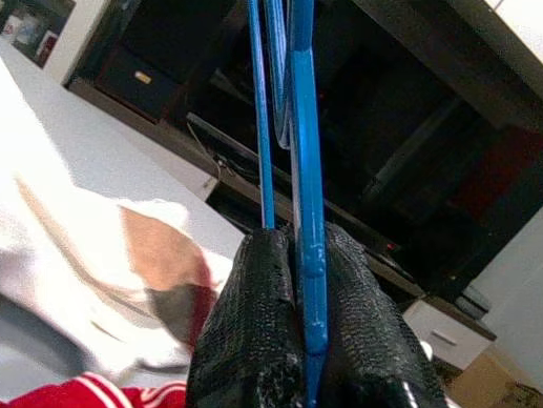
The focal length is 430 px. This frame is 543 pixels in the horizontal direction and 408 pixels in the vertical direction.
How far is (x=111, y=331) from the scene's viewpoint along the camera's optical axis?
0.29 meters

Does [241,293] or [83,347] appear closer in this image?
[241,293]

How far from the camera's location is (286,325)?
0.206ft

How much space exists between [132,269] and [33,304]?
87 mm

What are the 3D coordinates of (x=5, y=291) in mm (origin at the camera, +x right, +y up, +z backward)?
(-165, -54, -254)

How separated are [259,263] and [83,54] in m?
1.34

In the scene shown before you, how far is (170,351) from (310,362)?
0.28 m

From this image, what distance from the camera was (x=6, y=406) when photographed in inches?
7.61

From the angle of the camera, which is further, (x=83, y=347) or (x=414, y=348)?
(x=83, y=347)

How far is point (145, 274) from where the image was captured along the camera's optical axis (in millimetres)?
342

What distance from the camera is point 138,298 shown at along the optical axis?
12.94 inches

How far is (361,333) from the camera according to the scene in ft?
0.20

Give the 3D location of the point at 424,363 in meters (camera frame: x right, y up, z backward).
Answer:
(0.022, -0.023, -0.062)

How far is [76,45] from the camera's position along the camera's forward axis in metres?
1.17

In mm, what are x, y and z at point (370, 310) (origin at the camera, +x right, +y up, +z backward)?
(15, -16, -66)

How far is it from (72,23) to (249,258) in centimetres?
130.7

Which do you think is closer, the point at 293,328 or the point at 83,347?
the point at 293,328

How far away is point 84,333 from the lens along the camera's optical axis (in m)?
0.27

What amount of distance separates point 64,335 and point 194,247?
4.89 inches

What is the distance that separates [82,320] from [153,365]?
62mm

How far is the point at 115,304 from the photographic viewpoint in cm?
31.6
